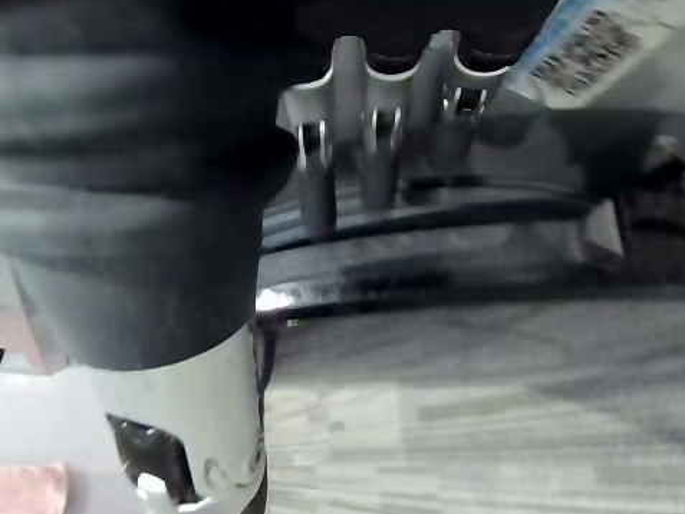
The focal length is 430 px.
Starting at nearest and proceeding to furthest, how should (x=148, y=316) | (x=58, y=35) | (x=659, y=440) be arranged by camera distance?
(x=58, y=35)
(x=148, y=316)
(x=659, y=440)

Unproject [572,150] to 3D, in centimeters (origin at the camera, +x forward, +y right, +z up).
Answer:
(11.6, 6.1, 2.8)

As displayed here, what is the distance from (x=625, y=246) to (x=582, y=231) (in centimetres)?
1.2

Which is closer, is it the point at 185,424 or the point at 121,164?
the point at 121,164

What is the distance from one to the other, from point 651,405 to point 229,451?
0.466 ft

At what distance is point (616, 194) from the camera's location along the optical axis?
0.413 feet

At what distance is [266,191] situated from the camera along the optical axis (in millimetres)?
65

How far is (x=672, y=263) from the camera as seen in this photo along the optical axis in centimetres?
12.0

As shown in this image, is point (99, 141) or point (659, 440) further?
point (659, 440)

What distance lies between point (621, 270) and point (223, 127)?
0.115 m

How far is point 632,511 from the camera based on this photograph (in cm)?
15.4

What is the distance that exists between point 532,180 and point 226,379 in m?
0.095

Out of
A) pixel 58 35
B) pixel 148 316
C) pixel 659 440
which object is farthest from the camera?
pixel 659 440

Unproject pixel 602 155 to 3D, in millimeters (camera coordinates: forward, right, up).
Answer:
(118, 70, 27)

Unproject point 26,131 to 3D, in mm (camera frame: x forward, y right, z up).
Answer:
(47, -35, 14)

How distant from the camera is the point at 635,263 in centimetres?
12.1

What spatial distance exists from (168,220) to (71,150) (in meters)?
0.013

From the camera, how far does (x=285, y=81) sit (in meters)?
0.056

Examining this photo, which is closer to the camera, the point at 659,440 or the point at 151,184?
the point at 151,184

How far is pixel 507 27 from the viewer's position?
64 millimetres

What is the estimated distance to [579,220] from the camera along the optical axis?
123 mm

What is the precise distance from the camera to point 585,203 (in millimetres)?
124

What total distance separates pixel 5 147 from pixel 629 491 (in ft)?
0.659
